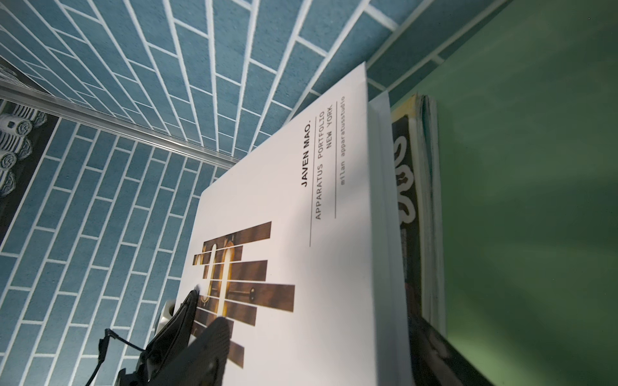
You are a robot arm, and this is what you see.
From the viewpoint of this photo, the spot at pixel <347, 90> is 4.9 inches away.
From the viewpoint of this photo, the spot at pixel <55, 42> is 12.7 inches away.
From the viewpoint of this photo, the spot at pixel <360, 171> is 4.2 inches away.
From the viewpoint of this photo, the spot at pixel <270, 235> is 6.2 inches away.
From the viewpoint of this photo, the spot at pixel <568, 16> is 4.0 inches away.
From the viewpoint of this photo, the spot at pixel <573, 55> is 3.8 inches away.
